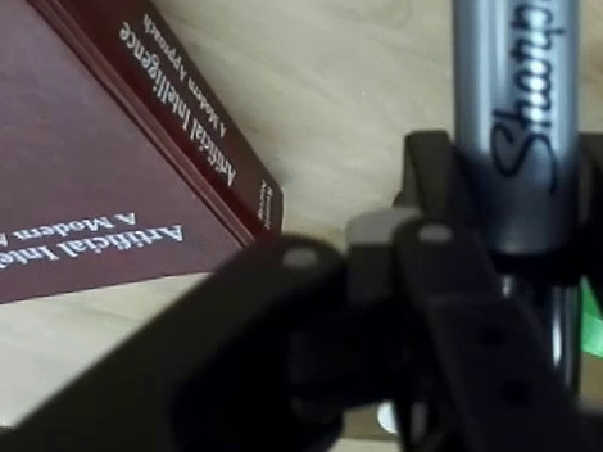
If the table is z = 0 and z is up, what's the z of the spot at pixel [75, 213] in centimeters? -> around 3.8 cm
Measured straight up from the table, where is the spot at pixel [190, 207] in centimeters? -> around 3.8 cm
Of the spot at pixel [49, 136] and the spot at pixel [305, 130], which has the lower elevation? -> the spot at pixel [305, 130]
